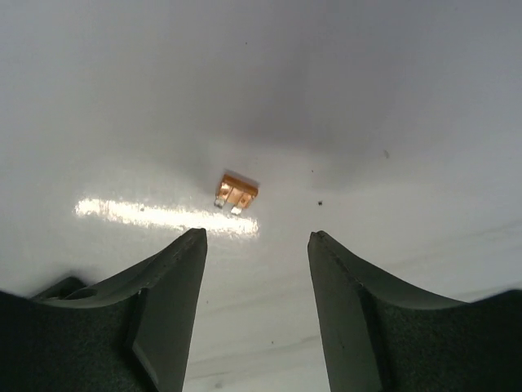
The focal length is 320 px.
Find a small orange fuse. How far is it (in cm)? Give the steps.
Location: (234, 191)
Edge pixels: (218, 187), (251, 202)
Apparent size = sqrt((251 - 218)^2 + (202 - 187)^2) = 36 px
Real size: about 1.8 cm
Depth = focal length * real size / apparent size = 320 * 1.8 / 36 = 16.0 cm
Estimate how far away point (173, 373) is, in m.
0.096
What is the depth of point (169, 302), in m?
0.090
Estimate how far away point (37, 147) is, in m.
0.145
